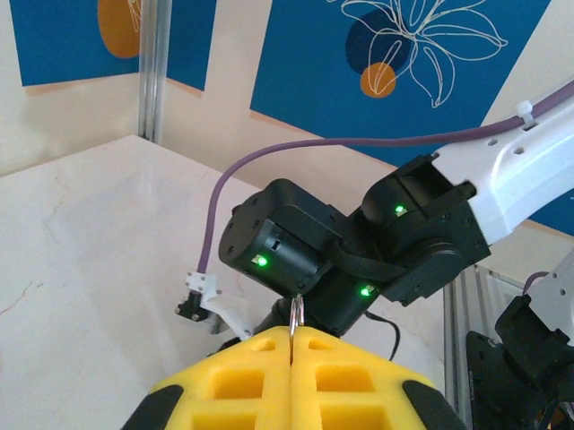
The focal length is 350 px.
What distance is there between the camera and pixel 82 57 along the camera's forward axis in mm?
613

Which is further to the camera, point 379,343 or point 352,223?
point 379,343

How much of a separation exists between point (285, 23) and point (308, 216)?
545mm

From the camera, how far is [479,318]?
558 millimetres

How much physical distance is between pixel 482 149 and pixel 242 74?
0.578 meters

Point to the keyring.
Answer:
[294, 313]

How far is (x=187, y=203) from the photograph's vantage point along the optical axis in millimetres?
618

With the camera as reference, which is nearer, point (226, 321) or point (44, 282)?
point (226, 321)

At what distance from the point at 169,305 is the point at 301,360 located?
0.394 meters

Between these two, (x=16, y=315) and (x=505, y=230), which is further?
(x=16, y=315)

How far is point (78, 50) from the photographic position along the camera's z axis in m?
0.601

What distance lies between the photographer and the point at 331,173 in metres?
0.727

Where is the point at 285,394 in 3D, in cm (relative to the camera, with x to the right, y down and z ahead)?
(0.0, 3.1, 6.1)

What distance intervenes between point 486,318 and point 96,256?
59.1 centimetres

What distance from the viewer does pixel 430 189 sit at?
0.790 ft

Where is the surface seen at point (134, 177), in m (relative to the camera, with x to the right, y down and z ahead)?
(-0.279, -0.067, 0.643)

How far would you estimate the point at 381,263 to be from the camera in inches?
8.71

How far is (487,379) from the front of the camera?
16.87 inches
